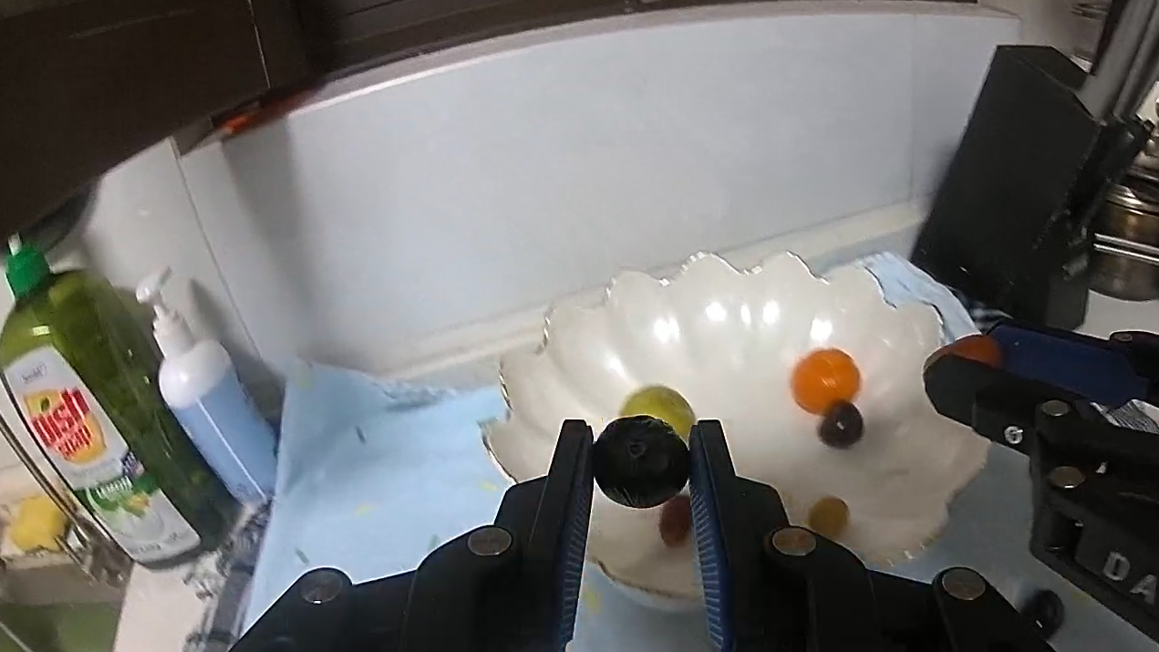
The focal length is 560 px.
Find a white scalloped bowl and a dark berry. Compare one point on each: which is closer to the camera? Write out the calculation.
White scalloped bowl: at (719, 334), depth ≈ 41.2 cm
Dark berry: at (638, 457), depth ≈ 11.5 cm
Comparison: 11.5 < 41.2
Closer: dark berry
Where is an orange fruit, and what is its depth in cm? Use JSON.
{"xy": [826, 379], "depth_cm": 33.9}
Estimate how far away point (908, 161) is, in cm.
48.2
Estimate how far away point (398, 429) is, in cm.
37.8
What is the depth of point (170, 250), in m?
0.29
